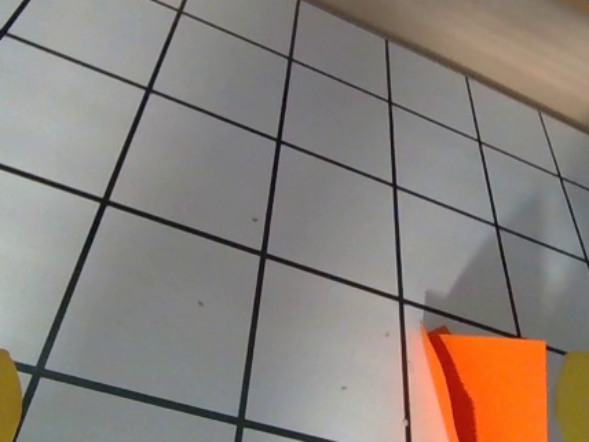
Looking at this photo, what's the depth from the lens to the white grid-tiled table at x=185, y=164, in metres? around 0.348 metres
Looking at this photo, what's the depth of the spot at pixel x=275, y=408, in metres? around 0.290 metres
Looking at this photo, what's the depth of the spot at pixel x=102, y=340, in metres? around 0.268 metres
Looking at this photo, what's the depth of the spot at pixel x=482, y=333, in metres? around 0.383 metres
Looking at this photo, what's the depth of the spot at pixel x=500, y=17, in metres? around 0.559 metres
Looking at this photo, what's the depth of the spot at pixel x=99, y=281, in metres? around 0.282 metres
